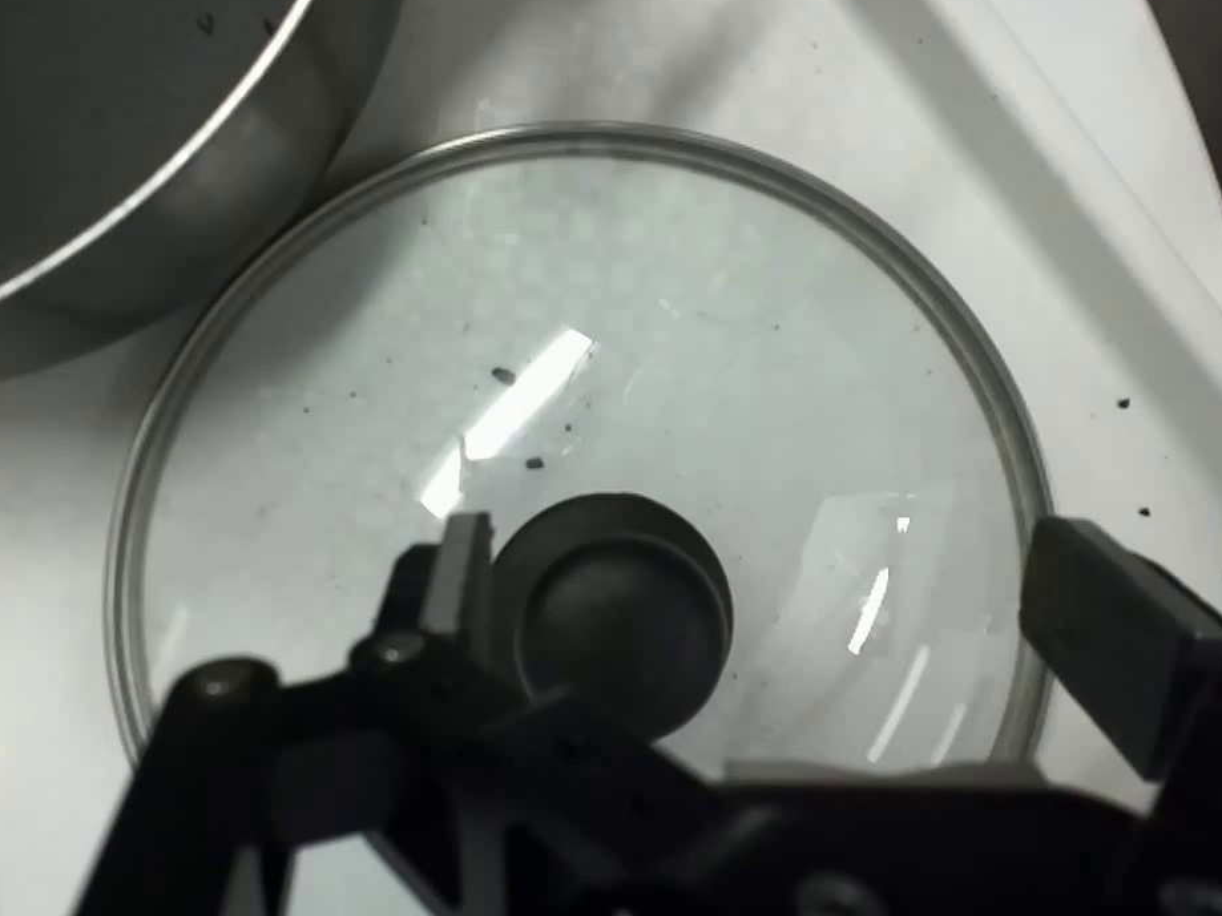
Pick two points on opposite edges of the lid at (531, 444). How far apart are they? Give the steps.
Real span ≈ 24.3 cm
Edge pixels: (141, 431), (1037, 462)
Apparent span = sqrt((1037 - 141)^2 + (462 - 431)^2) = 897 px
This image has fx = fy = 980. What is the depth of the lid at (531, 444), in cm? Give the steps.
Distance = focal length * real span / apparent span = 980 * 24.3 / 897 = 26.5 cm
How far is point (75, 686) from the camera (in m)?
0.27
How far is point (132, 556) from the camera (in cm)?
26.3
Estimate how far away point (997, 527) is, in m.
0.27
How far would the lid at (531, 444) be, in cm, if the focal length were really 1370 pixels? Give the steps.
Distance = focal length * real span / apparent span = 1370 * 24.3 / 897 = 37.1 cm
